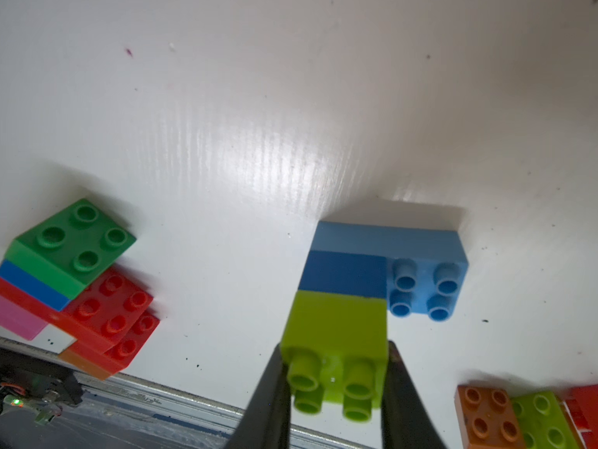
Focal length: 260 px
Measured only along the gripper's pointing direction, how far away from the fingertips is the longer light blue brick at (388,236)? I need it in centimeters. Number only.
3.5
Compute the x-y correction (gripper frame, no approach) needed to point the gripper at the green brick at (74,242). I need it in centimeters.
left 12.2, up 2.2
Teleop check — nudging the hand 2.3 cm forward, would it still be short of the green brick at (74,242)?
yes
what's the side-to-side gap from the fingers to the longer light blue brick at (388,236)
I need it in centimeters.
right 2.3
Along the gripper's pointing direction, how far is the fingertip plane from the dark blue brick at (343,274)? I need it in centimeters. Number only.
1.4
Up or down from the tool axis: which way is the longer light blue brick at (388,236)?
up
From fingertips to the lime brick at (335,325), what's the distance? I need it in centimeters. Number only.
2.4
